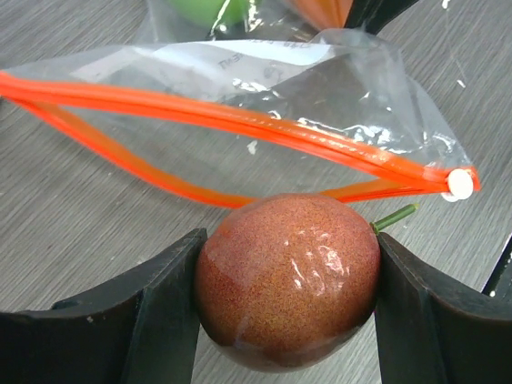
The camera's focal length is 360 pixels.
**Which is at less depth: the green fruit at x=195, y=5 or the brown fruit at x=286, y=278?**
The brown fruit.

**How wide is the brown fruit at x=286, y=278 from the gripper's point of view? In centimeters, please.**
Around 5.9 centimeters.

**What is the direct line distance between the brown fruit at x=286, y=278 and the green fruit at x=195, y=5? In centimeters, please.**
Around 21.6 centimeters.

